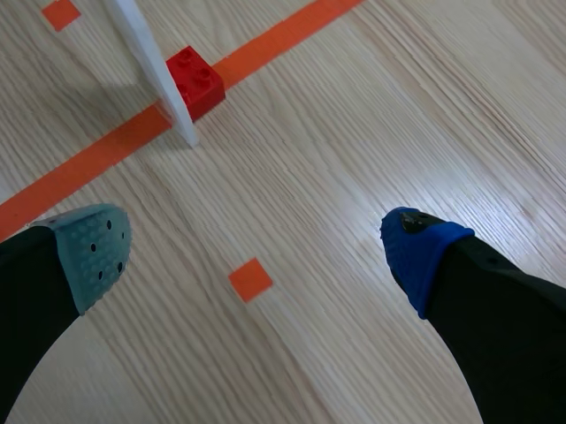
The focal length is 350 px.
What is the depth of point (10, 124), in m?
0.218
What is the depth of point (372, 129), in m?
0.221
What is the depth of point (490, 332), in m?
0.075
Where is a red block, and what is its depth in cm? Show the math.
Pixel: (199, 83)
Edge pixels: (183, 49), (211, 108)
Apparent size = sqrt((211 - 183)**2 + (108 - 49)**2) = 65 px
Actual size ~ 3.7 cm
Distance from the camera = focal length * actual size / apparent size = 350 * 3.7 / 65 = 19.9 cm
